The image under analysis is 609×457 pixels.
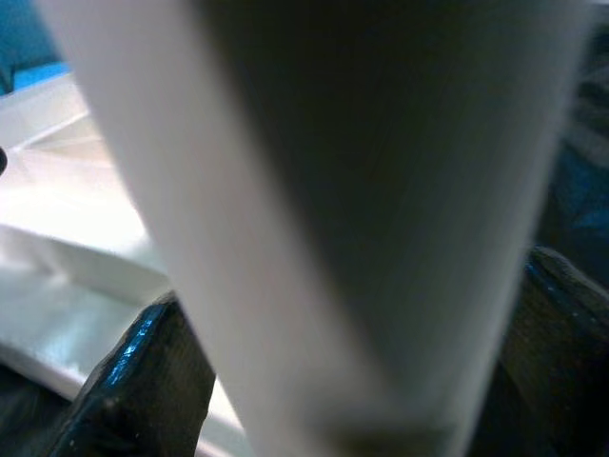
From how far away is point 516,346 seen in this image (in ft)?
0.233

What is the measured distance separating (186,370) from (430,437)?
4.5 centimetres

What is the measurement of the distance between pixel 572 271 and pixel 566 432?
1.03 inches

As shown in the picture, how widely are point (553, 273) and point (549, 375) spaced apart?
0.017 m

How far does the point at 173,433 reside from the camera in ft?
0.222

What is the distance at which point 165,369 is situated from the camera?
6.6cm

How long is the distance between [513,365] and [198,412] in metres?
0.060

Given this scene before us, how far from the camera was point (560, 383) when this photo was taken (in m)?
0.062

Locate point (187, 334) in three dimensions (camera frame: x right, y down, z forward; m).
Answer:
(-0.022, 0.021, 0.072)

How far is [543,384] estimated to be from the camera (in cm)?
6.5

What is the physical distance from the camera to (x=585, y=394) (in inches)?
2.32

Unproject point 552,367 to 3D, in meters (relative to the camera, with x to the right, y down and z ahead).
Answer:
(0.041, 0.024, 0.064)

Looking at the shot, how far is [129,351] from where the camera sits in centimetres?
6.4

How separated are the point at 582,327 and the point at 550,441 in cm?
2.0

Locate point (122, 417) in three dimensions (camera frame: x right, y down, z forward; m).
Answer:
(-0.027, 0.029, 0.057)

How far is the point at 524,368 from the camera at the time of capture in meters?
0.069

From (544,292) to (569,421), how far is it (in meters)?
0.020

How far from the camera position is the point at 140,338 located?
6.6 cm
